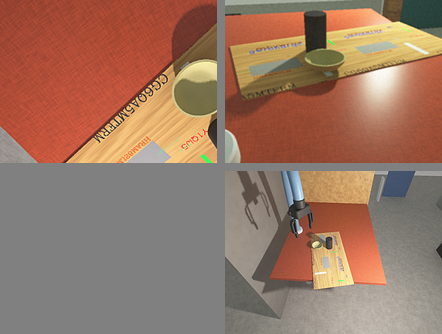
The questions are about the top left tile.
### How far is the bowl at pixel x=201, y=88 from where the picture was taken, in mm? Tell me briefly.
The range from the camera to the bowl at pixel x=201, y=88 is 286 mm.

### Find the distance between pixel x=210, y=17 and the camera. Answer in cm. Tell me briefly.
The estimated depth of pixel x=210, y=17 from the camera is 26.8 cm.

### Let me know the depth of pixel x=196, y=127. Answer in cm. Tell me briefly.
Pixel x=196, y=127 appears at a camera distance of 30.8 cm.

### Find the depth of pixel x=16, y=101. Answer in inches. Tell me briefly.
Relative to the camera, pixel x=16, y=101 sits at a depth of 12.9 in.

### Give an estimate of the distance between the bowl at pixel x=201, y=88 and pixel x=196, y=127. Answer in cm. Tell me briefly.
The distance separating the bowl at pixel x=201, y=88 and pixel x=196, y=127 is roughly 6.5 cm.

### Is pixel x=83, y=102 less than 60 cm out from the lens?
Yes

